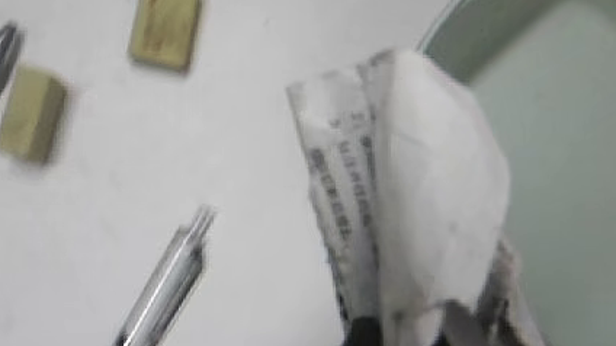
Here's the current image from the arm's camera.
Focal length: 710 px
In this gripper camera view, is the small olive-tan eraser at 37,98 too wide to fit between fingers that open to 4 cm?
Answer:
No
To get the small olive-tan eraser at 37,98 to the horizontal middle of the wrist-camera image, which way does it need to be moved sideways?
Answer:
Right
